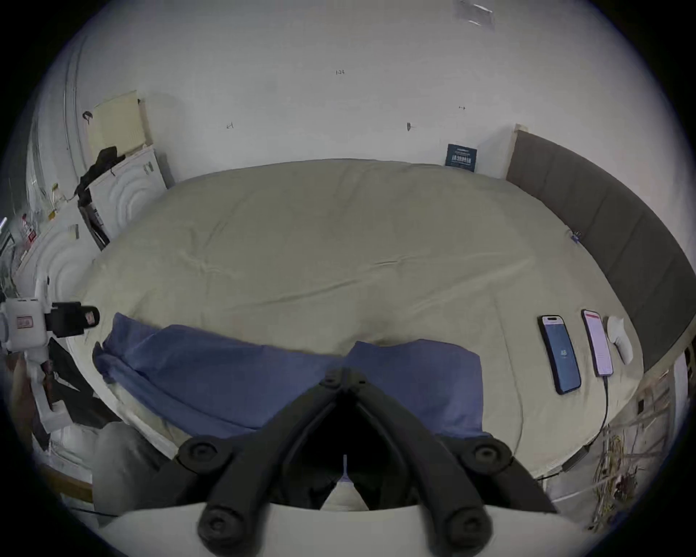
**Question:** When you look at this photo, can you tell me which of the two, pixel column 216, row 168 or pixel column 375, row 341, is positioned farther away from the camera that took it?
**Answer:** Pixel column 216, row 168 is further.

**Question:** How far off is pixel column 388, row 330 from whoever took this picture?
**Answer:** The depth is 0.272 meters.

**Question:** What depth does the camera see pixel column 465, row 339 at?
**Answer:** Looks like 0.254 meters.

